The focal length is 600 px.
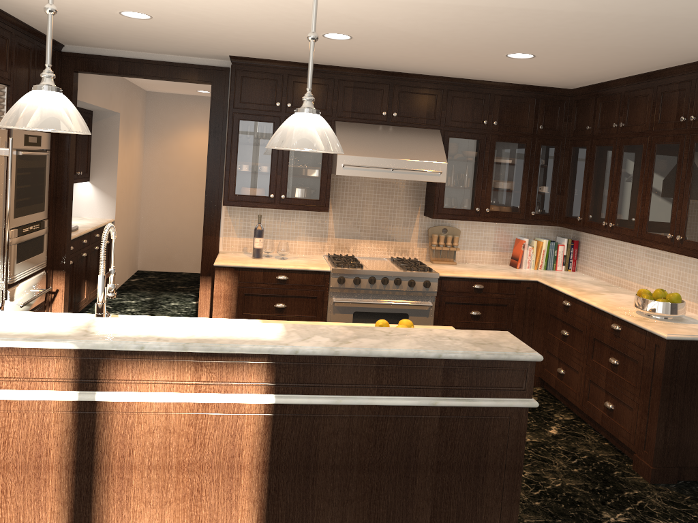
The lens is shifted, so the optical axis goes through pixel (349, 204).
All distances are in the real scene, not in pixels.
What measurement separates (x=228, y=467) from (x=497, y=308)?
11.3 ft

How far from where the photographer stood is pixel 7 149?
407cm

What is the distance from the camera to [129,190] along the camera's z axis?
25.7 feet

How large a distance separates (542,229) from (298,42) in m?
3.08

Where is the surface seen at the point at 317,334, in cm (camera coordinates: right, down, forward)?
(-12, 51, 237)

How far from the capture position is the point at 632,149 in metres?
4.52

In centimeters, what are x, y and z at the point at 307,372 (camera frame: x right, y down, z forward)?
(-15, 62, 222)

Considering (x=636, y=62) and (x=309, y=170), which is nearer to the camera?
(x=636, y=62)

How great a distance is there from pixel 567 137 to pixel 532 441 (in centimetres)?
274

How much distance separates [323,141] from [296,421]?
1054 mm

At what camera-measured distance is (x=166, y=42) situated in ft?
15.1

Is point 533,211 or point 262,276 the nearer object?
point 262,276

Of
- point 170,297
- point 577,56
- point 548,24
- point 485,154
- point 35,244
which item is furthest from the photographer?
point 170,297

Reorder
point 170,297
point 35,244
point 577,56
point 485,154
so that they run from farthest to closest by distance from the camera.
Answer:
point 170,297, point 485,154, point 35,244, point 577,56

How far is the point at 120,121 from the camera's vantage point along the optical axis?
7109 millimetres

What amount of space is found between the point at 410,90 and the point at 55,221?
3.27 meters

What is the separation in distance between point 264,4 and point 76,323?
190 cm

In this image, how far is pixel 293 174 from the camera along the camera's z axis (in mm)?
5156

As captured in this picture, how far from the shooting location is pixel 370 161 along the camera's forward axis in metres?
4.93

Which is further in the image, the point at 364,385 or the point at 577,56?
the point at 577,56

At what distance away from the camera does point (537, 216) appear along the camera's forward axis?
18.0ft

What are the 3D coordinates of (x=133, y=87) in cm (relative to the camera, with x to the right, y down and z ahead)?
(-276, -150, 772)

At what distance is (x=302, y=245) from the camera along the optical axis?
5.51m
